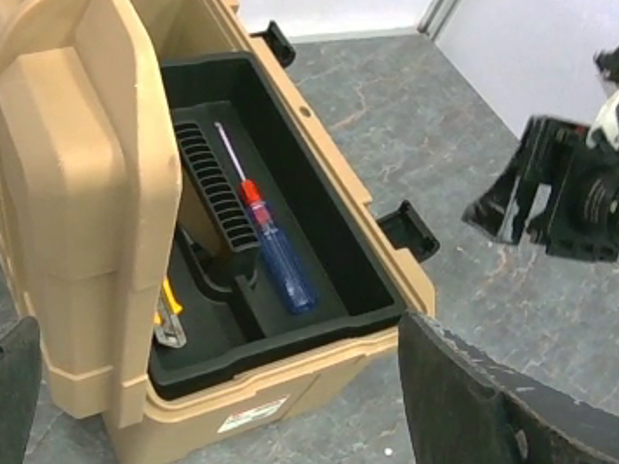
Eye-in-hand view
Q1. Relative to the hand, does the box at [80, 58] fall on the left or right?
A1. left

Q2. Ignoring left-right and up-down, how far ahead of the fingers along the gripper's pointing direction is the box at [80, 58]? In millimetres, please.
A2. 110 mm

